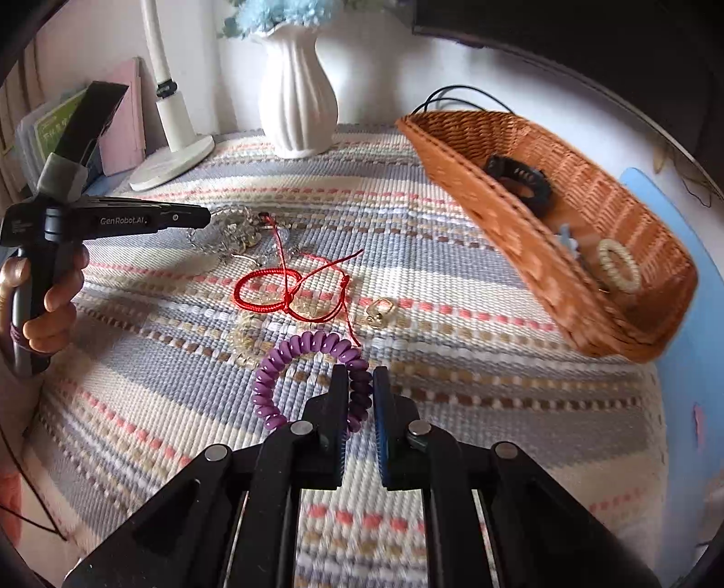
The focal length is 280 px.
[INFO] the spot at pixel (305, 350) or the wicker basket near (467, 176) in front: The spot at pixel (305, 350)
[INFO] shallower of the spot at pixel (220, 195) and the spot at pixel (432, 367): The spot at pixel (432, 367)
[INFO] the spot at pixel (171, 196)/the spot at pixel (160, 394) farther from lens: The spot at pixel (171, 196)
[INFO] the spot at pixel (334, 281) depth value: 18.9cm
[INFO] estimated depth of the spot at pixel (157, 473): 10.4cm
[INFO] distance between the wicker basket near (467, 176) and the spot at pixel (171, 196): 33.8cm
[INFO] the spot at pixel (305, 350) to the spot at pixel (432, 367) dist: 7.0cm
